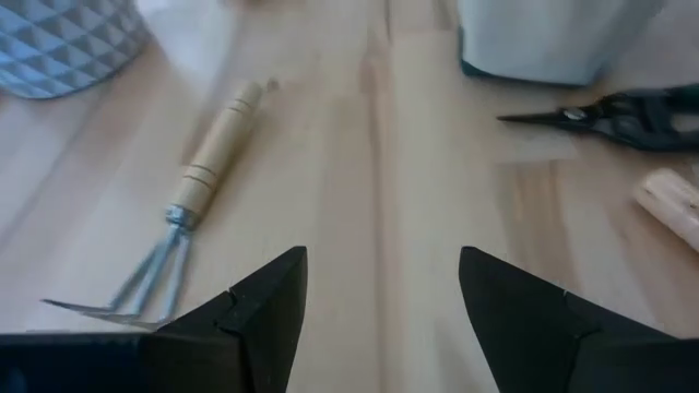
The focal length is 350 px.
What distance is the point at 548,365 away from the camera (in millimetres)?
66

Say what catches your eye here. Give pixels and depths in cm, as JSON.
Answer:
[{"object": "wooden-handled rake", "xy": [208, 187], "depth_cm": 18.7}]

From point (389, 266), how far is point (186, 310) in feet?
0.304

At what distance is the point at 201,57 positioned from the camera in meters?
0.284

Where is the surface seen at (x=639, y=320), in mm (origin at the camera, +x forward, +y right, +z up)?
(128, 105, -44)

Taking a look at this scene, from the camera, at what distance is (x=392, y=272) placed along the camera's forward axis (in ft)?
0.504

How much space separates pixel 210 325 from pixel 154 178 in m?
0.180

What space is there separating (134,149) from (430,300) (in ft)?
0.683

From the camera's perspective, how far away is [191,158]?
21.6 centimetres

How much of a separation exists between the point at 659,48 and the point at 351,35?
0.196 m

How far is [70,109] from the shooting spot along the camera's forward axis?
269 mm

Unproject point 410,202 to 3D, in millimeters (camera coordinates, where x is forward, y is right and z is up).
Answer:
(173, 28, -2)

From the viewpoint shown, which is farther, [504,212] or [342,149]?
[342,149]

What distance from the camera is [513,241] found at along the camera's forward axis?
15.3 cm

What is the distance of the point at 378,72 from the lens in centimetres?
23.7

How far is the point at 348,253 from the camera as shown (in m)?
0.162

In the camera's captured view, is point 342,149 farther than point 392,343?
Yes
